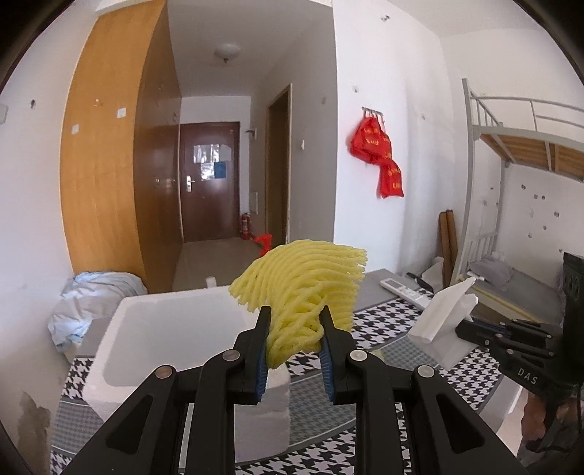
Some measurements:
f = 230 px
Operator: Work out how far the foam box at 156,333 is from the camera's viewpoint. Measure in m.
Robot: about 0.25 meters
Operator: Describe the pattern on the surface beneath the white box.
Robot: Black and white checks
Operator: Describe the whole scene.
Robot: This is a bright room with white walls, a tall wooden panel and a door at the back, and a metal bunk bed on the right. A large white box stands on the left, and red items hang on the wall. Black grippers reach in from the bottom and the right, holding a shaggy yellow item and a white item.
Operator: depth of the spot at 312,124
Measure in m.
Robot: about 1.59 meters
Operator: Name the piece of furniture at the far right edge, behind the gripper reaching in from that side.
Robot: It is a metal-framed bunk bed.
